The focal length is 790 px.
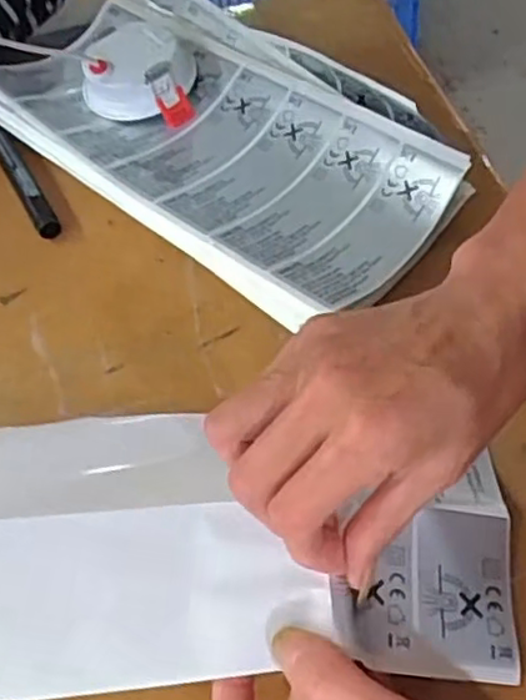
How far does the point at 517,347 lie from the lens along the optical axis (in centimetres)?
27.7

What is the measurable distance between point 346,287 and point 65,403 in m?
0.15

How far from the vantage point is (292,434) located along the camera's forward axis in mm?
270

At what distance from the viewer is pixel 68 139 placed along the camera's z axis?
473 millimetres

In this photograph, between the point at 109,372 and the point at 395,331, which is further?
the point at 109,372

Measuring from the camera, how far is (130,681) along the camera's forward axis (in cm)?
28.9

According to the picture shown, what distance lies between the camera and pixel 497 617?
1.037 feet

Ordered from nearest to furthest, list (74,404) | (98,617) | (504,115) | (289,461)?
1. (289,461)
2. (98,617)
3. (74,404)
4. (504,115)

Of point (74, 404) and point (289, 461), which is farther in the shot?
point (74, 404)

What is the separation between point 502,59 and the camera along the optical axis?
1.89m

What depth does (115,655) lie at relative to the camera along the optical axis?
0.29m

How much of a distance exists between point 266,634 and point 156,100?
0.33 metres

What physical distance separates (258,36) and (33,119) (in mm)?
152

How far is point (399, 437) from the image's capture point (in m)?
0.25

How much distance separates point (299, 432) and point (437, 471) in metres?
0.05

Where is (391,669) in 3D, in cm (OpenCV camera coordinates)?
(4.8, 11.8, 29.5)

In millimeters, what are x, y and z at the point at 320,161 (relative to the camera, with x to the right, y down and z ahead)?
(34, -109, 451)

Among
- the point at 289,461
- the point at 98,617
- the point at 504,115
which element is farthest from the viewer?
the point at 504,115

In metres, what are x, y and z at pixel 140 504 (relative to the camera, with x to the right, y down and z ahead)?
(-0.048, 0.061, 0.322)

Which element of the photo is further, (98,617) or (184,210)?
(184,210)

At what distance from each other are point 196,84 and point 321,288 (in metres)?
0.19

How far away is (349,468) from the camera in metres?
0.25

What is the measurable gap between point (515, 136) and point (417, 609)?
5.503 feet
